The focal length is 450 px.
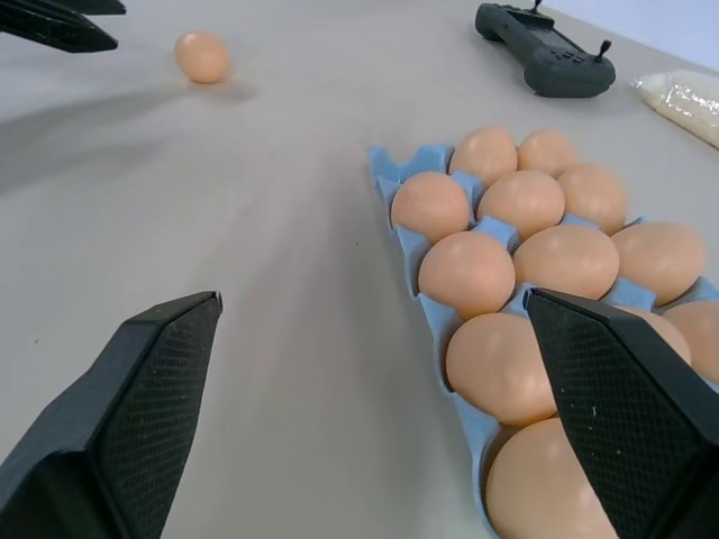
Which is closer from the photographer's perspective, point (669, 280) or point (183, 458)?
point (183, 458)

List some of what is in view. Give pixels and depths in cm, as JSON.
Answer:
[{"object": "pale packet", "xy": [686, 99], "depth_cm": 42.7}]

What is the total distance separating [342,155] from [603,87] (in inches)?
11.84

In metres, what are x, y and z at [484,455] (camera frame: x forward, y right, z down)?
(0.142, 0.042, 0.061)

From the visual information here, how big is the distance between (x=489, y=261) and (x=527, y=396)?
59 millimetres

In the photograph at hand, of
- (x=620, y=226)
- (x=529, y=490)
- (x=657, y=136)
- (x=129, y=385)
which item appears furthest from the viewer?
(x=657, y=136)

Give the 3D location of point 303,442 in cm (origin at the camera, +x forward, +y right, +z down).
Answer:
(16.9, -2.0, 6.7)

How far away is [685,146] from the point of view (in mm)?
388

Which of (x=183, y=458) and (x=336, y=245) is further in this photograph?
(x=336, y=245)

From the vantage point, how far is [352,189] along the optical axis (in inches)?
11.68

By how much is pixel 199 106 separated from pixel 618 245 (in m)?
0.324

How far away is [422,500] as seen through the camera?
158 millimetres

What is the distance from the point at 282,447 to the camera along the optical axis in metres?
0.167

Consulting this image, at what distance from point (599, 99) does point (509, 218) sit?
1.068ft

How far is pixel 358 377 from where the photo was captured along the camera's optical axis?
0.637 ft

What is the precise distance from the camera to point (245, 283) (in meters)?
0.227

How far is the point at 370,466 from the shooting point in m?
0.165

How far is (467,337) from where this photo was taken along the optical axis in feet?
0.542
